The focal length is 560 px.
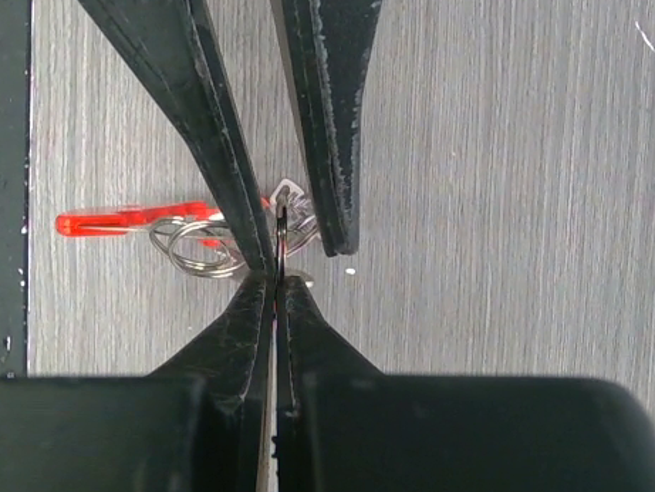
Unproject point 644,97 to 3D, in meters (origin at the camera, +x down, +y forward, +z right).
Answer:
(-0.096, 0.365, 0.202)

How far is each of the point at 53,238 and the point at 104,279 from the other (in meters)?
0.04

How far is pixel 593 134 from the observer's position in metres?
0.36

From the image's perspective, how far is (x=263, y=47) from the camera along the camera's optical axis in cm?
31.5

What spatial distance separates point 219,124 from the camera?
0.316ft

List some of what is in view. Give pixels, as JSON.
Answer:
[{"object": "keyring", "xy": [280, 239]}]

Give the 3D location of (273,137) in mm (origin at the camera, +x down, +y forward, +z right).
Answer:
(-64, 323, -32)

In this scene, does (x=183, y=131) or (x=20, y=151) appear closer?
(x=183, y=131)

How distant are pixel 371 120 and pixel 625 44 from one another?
0.17 meters

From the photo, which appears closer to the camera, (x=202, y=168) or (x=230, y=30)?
(x=202, y=168)

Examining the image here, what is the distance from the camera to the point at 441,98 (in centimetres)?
34.0

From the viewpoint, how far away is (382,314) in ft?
1.16

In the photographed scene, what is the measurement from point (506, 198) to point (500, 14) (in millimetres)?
112

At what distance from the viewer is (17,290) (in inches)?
12.12

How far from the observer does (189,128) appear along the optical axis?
0.313 feet

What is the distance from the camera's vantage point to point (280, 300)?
0.389ft

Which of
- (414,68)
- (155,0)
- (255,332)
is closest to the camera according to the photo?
(155,0)

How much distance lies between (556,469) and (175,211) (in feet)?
1.00
